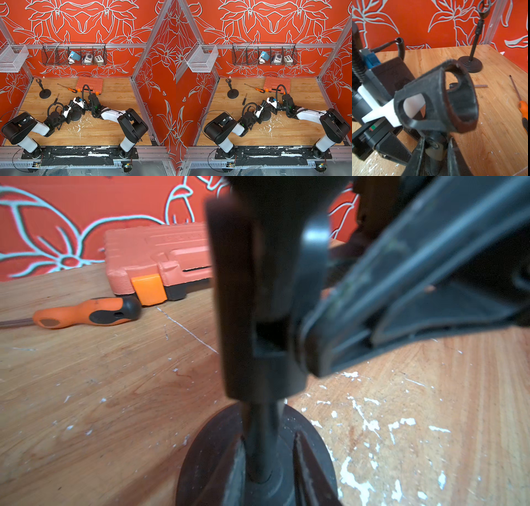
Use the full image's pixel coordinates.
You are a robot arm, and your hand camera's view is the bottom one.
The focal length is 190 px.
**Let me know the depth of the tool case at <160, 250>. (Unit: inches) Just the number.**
11.5

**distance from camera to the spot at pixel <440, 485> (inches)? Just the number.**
5.8

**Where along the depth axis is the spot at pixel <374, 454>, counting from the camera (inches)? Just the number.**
6.3

